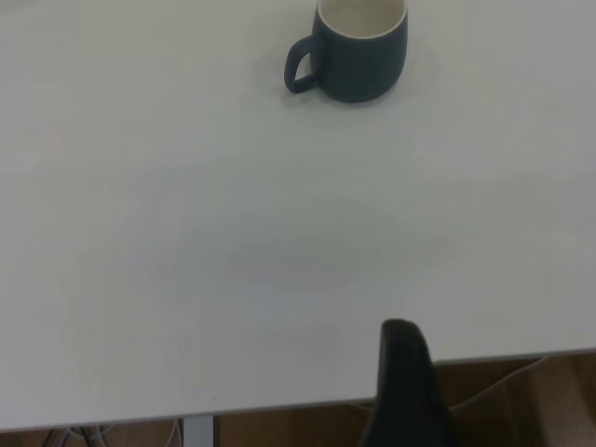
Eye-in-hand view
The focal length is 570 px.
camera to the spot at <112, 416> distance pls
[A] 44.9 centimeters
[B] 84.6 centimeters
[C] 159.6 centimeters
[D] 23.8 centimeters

A

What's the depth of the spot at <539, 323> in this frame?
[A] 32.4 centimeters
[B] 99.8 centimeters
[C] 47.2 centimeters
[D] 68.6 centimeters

C

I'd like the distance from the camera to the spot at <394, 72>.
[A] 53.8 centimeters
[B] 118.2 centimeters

A

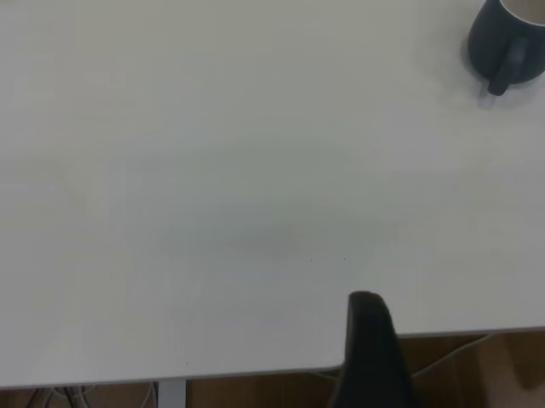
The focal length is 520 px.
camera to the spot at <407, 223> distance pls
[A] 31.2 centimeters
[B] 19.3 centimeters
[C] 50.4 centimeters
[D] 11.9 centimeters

C

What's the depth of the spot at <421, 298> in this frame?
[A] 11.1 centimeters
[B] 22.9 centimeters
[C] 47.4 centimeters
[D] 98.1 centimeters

C

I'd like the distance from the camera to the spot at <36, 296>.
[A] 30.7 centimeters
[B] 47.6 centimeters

B

